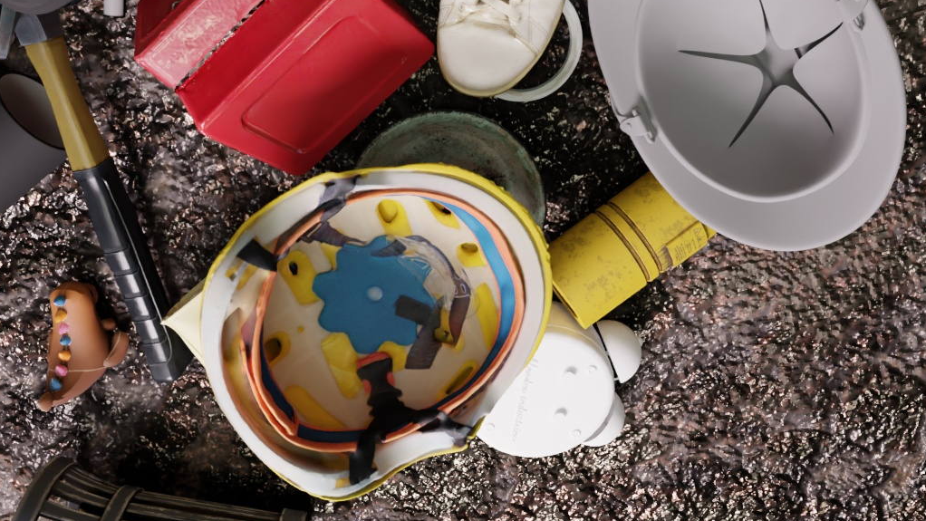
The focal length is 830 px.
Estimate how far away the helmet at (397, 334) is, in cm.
60.2
